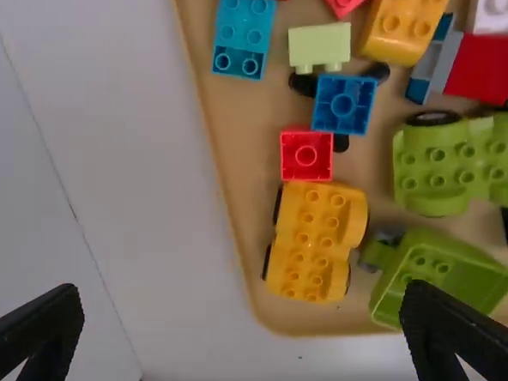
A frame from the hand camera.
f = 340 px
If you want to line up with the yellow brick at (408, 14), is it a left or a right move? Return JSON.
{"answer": "right"}
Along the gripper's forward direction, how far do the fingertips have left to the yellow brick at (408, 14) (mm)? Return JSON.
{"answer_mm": 123}
